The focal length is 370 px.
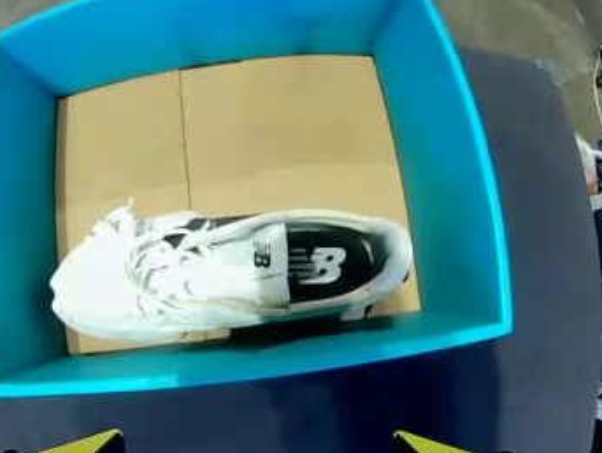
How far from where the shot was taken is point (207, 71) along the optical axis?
36.4 cm

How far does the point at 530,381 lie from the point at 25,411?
23.19 inches

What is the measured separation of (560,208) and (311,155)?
33.6cm

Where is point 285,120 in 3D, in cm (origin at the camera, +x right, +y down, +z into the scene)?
(-1.4, -10.8, 36.5)

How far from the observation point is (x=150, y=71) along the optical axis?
0.351 m

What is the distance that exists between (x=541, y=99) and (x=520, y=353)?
0.354 m

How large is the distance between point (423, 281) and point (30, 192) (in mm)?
382

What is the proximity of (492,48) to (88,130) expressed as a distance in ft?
1.731

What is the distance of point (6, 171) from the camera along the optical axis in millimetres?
237

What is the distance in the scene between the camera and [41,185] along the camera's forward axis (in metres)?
0.298

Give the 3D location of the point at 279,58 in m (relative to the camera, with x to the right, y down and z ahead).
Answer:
(-0.018, -0.185, 0.377)

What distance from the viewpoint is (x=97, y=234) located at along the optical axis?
246mm

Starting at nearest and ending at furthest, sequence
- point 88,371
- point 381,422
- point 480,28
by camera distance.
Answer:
point 88,371 → point 381,422 → point 480,28

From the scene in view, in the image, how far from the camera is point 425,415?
13.12 inches

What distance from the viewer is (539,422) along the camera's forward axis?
35.0 centimetres

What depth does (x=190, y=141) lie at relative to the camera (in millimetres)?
349

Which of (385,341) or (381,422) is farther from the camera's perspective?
(381,422)

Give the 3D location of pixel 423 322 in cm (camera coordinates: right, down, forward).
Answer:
(9.6, 7.0, 26.9)

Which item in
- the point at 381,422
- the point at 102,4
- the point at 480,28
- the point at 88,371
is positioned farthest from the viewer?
the point at 480,28

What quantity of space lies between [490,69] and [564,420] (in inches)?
18.74

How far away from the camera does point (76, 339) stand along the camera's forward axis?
29.9cm

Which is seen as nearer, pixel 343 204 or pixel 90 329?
pixel 90 329

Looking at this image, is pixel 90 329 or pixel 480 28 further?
pixel 480 28
